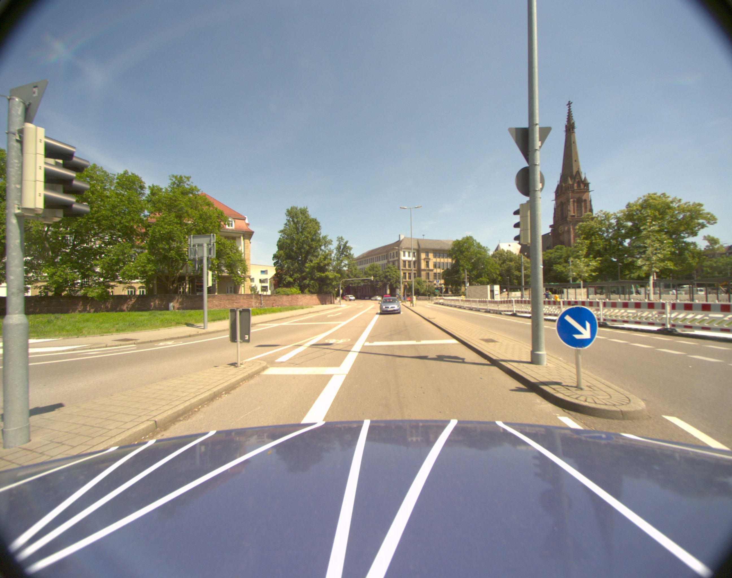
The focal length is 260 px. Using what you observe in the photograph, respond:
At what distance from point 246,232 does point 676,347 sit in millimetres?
57928

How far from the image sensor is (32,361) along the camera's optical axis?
7.84m

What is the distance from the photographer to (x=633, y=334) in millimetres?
9784

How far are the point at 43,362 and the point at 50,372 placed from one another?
2049 millimetres

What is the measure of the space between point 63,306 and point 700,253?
100389 millimetres

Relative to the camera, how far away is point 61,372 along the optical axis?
653cm

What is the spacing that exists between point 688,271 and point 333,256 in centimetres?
6869

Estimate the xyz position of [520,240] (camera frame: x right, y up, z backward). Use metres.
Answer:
(3.05, 1.02, -5.10)

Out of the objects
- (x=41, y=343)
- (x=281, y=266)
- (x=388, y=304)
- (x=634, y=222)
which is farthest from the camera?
(x=281, y=266)

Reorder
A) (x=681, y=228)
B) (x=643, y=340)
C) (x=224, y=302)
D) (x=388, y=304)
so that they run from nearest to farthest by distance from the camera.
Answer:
(x=643, y=340) < (x=388, y=304) < (x=224, y=302) < (x=681, y=228)

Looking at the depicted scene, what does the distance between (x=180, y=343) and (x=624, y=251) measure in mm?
72422

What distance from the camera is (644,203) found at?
5074 cm

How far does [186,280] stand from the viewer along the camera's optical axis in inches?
1541

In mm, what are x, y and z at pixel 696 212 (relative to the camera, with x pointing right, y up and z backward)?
(57096, 13810, -44555)

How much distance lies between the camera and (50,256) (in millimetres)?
32101

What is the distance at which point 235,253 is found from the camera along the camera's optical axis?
1649 inches

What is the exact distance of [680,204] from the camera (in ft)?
159

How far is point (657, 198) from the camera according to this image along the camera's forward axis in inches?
1898

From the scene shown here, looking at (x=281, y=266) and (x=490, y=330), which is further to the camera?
(x=281, y=266)

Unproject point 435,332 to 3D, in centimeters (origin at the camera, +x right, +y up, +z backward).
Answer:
(284, -167, -1067)

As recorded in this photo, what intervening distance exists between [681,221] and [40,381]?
76760 mm

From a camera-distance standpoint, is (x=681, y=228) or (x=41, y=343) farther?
(x=681, y=228)

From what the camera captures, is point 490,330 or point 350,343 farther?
point 490,330
